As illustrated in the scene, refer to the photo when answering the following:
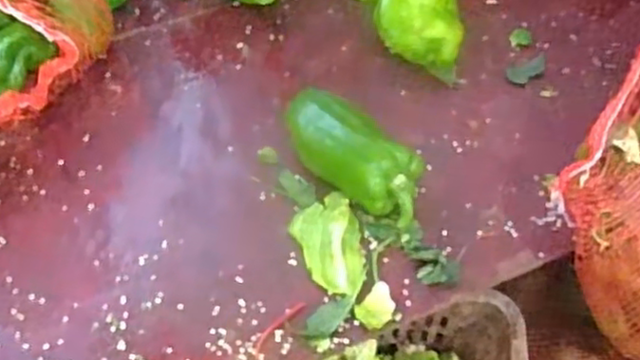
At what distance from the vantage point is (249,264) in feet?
2.082

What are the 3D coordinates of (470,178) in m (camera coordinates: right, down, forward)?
(0.154, 0.000, 0.703)

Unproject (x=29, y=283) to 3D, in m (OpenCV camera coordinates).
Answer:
(-0.260, 0.095, 0.624)

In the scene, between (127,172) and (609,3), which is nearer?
(127,172)

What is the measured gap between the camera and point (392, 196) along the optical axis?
2.116ft

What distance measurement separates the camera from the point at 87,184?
69.8 centimetres

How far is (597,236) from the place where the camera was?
1.867 ft

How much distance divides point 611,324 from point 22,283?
20.73 inches

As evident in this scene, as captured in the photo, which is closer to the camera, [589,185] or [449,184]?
[589,185]

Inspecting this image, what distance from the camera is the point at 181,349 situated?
0.580 m

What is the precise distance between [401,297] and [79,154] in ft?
1.187

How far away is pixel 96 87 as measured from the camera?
0.777 metres

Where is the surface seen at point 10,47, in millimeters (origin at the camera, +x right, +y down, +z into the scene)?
(-310, -129, 723)

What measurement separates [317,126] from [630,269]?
303 millimetres

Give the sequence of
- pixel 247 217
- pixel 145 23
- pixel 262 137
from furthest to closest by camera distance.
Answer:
pixel 145 23
pixel 262 137
pixel 247 217

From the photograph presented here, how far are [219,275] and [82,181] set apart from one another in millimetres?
184

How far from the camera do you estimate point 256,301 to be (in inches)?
24.08

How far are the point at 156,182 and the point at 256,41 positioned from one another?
22.9 cm

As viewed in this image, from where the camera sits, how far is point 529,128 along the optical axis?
74.1 cm

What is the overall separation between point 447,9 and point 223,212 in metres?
0.344

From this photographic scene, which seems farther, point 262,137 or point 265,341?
point 262,137

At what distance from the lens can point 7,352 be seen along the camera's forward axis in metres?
0.580

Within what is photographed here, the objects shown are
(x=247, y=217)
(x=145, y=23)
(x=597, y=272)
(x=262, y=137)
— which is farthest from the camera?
(x=145, y=23)
